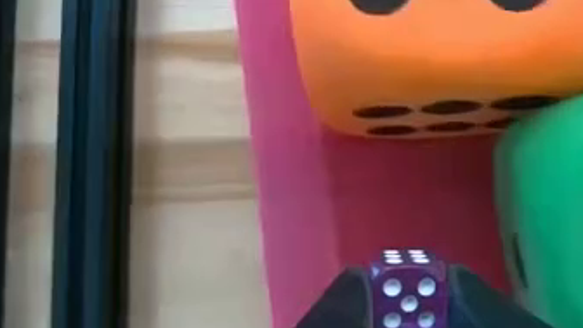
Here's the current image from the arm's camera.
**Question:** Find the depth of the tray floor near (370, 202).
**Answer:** around 20.9cm

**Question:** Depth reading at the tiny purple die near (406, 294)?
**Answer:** around 9.8cm

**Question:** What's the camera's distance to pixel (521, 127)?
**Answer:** around 14.4cm

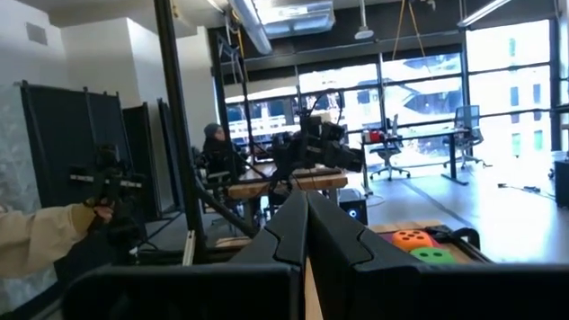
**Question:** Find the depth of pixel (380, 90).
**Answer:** around 489.0cm

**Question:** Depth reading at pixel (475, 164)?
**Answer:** around 473.6cm

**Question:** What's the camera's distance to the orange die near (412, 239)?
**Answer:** around 68.0cm

